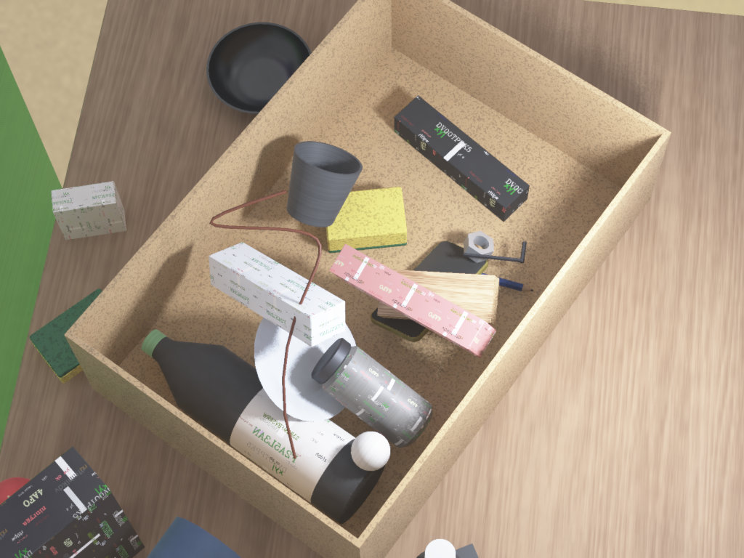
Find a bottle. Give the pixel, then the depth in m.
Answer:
(261, 424), 1.696 m

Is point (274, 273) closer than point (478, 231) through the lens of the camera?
Yes

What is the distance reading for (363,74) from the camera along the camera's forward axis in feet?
6.453

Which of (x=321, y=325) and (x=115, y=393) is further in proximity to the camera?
(x=115, y=393)

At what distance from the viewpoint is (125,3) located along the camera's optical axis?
203.8 centimetres

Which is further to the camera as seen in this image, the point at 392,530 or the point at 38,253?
the point at 38,253

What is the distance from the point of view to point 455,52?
6.240 ft

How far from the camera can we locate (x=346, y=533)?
5.118 ft

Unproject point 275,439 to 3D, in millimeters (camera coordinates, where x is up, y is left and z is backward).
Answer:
(-178, 108, -1690)

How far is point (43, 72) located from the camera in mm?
2936

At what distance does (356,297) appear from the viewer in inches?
72.88

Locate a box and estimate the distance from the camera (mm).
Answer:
[89,210], 1833 mm

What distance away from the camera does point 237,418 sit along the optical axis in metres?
1.704

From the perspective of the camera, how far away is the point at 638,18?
2.013 m

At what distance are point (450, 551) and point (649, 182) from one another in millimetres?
564

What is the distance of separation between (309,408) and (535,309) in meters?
0.278

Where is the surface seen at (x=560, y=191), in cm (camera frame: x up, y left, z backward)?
(10.9, -23.6, -190.6)

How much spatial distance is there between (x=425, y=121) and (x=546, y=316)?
12.84 inches

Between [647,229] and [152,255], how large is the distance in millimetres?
612
